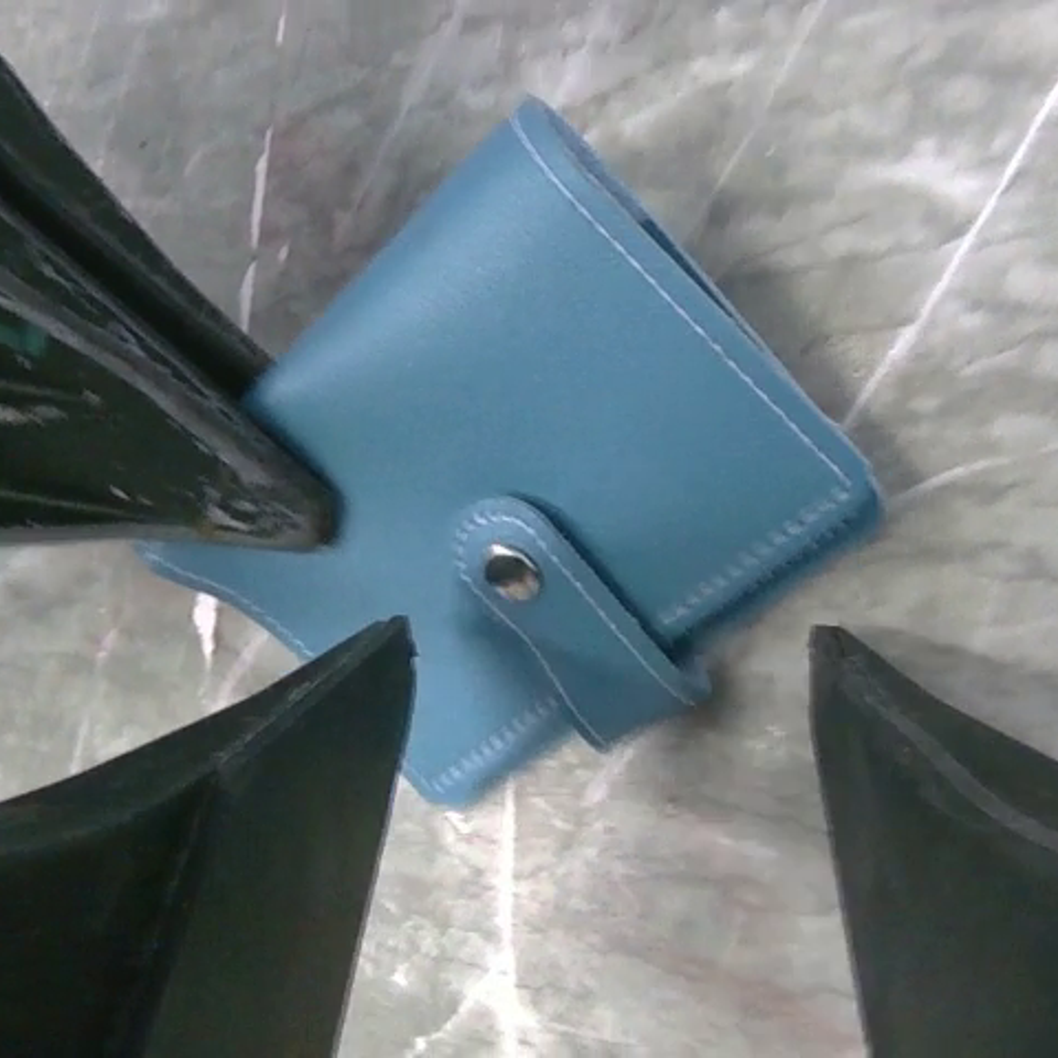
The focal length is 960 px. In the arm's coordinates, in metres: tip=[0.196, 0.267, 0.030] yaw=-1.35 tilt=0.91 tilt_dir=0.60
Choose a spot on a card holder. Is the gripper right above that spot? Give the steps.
Card holder: at (587, 463)
Going straight down, the gripper lands at: (604, 644)
Error right in the image: about 0.001 m
Error up in the image: about 0.027 m
Image right, in the arm's axes = (cos(yaw), sin(yaw)) = (cos(-1.35), sin(-1.35)) = (0.219, -0.976)
Image up, in the arm's axes = (-sin(yaw), cos(yaw)) = (0.976, 0.219)
Move = error right * image right + error up * image up = 0.001 * (0.219, -0.976) + 0.027 * (0.976, 0.219) = (0.027, 0.005) m
New position = tip + move = (0.196, 0.267) + (0.027, 0.005) = (0.223, 0.272) m
Distance to move = sqrt(0.027^2 + 0.005^2) = 0.027 m
Lined up (within 0.02 m)? 0.027 >= 0.02, so no
